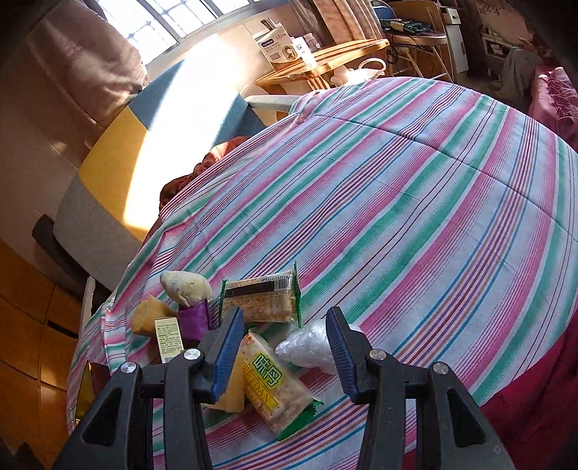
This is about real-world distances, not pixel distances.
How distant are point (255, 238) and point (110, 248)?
0.946 m

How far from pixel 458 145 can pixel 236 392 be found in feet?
1.284

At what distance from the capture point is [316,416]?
0.147 metres

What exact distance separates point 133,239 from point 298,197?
35.74 inches

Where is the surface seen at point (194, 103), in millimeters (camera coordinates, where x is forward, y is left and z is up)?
(691, 362, 600)

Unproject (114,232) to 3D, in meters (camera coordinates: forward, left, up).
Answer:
(0.799, 0.778, 0.091)

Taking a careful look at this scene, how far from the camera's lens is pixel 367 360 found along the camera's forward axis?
0.241 feet

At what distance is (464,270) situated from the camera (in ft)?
0.478

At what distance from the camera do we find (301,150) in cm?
35.5

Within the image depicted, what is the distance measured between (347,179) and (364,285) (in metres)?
0.143

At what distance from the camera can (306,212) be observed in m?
0.276

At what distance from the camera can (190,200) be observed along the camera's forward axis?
0.402 m

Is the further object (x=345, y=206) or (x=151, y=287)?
(x=151, y=287)

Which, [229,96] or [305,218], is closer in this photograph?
[305,218]

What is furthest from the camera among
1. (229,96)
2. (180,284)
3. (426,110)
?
(229,96)

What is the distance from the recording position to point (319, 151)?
0.329m

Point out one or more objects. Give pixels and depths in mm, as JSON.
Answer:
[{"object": "white plastic wad", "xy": [306, 346], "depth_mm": 155}]

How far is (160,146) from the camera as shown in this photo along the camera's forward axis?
723 millimetres
